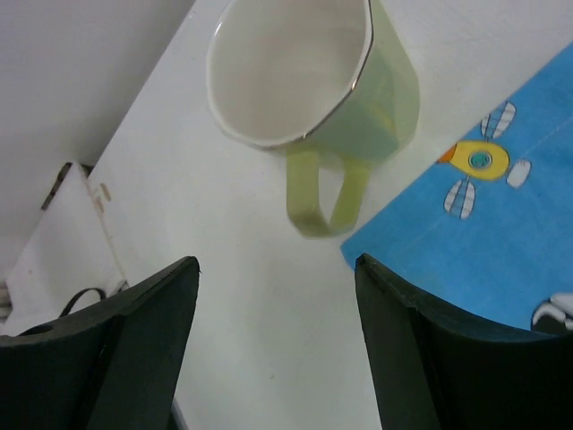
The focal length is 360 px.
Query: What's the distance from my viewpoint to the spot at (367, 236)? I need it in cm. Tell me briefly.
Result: It's roughly 23.3 cm from the lens.
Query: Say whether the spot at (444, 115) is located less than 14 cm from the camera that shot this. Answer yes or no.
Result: no
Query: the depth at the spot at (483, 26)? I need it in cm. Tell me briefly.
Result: About 20.2 cm.
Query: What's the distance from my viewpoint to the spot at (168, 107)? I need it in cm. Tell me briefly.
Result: Around 36.0 cm.
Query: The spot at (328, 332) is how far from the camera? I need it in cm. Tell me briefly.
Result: Roughly 24.4 cm.
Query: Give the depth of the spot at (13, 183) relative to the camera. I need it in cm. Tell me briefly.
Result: Depth: 43.4 cm.
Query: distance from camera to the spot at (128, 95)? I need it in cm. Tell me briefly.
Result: Maybe 42.0 cm.
